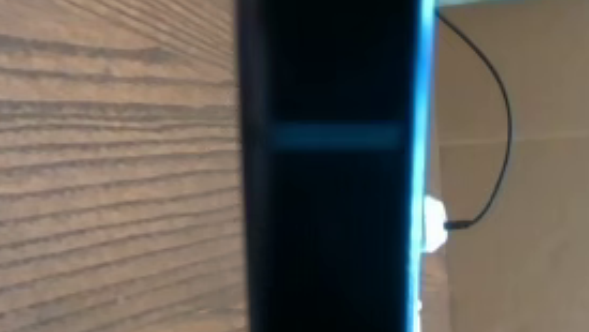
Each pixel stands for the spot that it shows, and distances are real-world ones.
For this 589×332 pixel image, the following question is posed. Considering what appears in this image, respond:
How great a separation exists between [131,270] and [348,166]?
0.242 m

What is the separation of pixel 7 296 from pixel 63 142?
0.056 m

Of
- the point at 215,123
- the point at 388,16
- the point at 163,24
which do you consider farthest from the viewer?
the point at 215,123

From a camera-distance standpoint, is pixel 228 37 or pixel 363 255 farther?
pixel 228 37

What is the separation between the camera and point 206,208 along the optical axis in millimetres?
343

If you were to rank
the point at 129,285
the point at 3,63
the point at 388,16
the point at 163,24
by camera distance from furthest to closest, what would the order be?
the point at 163,24 > the point at 129,285 > the point at 3,63 > the point at 388,16

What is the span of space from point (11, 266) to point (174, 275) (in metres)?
0.097

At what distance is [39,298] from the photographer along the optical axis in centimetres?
23.3

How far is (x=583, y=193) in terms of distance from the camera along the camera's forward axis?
95.1 centimetres

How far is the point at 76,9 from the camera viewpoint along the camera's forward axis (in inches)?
10.21

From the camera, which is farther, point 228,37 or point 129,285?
point 228,37

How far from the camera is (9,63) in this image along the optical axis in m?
0.227

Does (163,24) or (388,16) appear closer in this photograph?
(388,16)

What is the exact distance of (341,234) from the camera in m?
0.055

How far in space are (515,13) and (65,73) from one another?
870 millimetres

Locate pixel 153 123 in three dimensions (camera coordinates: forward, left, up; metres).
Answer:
(0.303, 0.060, 0.019)

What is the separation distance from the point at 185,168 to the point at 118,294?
7.3cm

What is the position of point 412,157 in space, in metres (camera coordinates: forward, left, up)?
(0.052, -0.009, 0.001)

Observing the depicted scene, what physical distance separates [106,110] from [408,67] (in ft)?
0.779

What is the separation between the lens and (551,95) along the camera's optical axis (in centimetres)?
97.4

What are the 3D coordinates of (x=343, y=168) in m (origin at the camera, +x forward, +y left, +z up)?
(0.052, -0.004, 0.000)

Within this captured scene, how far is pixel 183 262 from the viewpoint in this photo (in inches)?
12.53

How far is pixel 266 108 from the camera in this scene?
51mm
